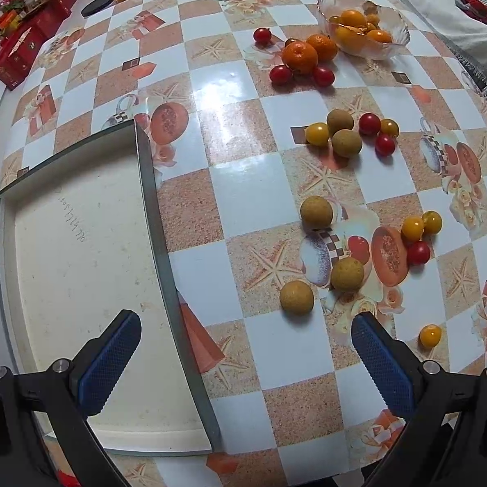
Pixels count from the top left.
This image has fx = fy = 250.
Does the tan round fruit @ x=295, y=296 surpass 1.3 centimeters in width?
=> yes
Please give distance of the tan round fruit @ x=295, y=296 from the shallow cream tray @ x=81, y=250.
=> roughly 19.6 centimeters
